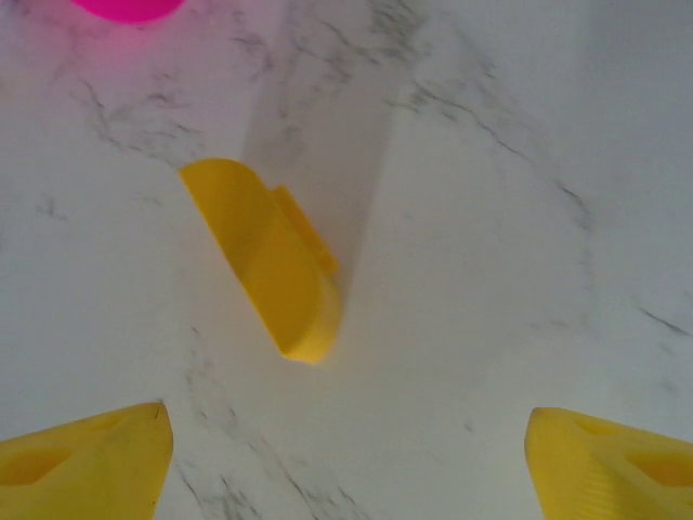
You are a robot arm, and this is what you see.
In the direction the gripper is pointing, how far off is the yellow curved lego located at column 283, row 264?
3 cm
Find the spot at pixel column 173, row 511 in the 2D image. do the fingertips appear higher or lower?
higher
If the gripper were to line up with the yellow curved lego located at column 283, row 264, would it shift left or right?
left
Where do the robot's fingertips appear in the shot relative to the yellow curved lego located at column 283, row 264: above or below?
below
